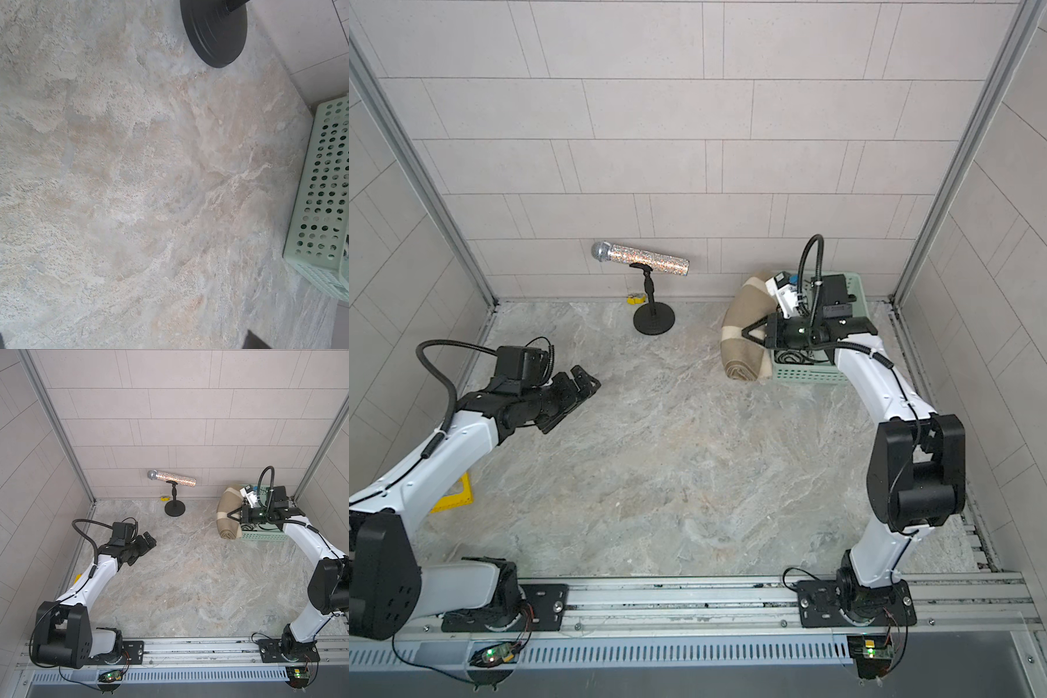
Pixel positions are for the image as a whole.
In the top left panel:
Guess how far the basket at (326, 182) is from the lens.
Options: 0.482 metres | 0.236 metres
0.482 metres
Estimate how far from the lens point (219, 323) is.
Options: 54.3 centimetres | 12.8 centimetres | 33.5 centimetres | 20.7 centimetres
33.5 centimetres
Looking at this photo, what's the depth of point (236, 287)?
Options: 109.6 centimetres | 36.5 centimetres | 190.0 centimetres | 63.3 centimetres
36.5 centimetres
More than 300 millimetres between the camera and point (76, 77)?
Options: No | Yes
No
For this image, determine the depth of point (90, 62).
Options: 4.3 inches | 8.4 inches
8.4 inches
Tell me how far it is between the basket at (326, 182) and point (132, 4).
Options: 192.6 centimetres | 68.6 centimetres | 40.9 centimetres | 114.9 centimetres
40.9 centimetres
